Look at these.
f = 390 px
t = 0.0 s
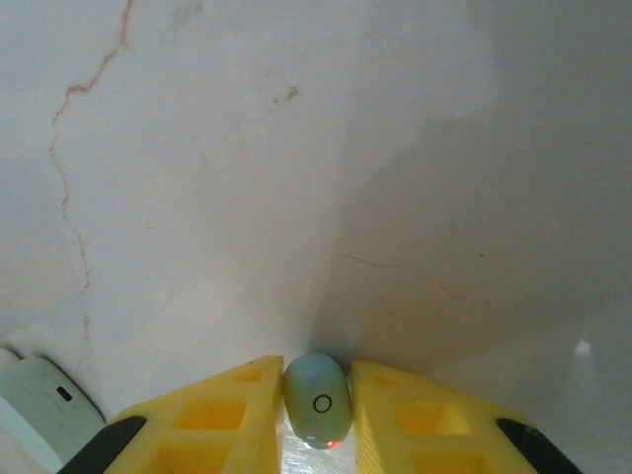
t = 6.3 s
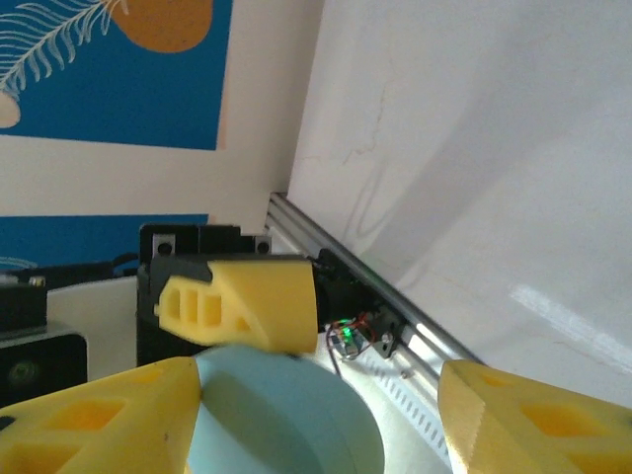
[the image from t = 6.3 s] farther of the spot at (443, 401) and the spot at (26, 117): The spot at (26, 117)
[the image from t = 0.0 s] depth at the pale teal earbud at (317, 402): 8.1 cm
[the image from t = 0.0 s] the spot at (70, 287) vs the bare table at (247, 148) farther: The spot at (70, 287)
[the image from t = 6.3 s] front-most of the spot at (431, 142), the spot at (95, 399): The spot at (95, 399)
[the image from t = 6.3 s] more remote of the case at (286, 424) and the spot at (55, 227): The spot at (55, 227)
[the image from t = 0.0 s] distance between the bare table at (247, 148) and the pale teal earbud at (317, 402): 5.4 cm
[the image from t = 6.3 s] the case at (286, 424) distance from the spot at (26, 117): 63.8 cm
